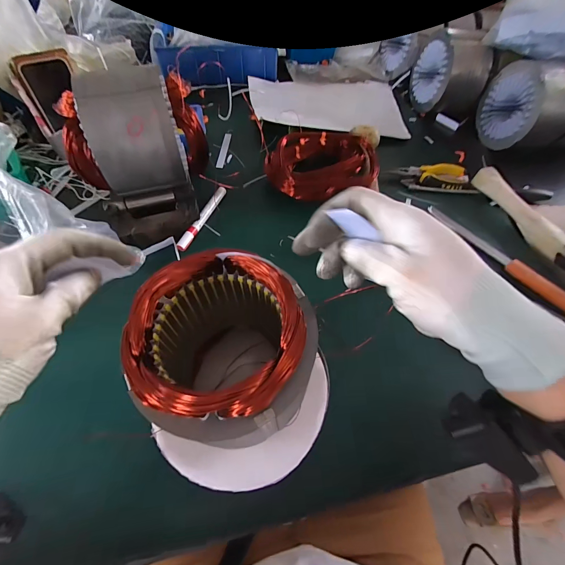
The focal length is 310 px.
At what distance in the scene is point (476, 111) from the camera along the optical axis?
687 millimetres

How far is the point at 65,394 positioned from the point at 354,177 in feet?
1.913

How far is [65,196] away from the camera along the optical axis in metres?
0.556

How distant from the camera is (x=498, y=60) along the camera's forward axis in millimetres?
638

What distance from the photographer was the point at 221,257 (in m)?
0.261

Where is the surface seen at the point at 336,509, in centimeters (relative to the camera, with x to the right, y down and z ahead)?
(8.6, 36.0, 48.4)

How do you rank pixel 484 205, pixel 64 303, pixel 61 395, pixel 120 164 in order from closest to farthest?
pixel 64 303 → pixel 120 164 → pixel 61 395 → pixel 484 205

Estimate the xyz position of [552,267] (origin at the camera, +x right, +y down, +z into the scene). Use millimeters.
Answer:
(428, -24, 484)

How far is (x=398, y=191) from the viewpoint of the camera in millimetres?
571

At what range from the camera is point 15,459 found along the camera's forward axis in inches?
15.21

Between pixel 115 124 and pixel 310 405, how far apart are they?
0.406 m

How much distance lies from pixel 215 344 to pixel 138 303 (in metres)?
0.169

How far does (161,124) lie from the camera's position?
382 mm

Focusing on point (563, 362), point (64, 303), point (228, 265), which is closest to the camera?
point (563, 362)

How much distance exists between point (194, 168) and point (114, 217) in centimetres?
14.8

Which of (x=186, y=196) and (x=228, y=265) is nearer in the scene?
(x=228, y=265)

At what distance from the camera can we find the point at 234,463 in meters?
0.329

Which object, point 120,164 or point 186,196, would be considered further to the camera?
point 186,196

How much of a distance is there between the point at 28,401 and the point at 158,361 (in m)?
0.307

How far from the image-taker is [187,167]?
443 mm

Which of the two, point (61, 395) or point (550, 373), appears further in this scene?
point (61, 395)

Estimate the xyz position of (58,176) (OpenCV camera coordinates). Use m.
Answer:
(-0.413, -0.195, 0.562)

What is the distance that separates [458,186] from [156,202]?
539 millimetres
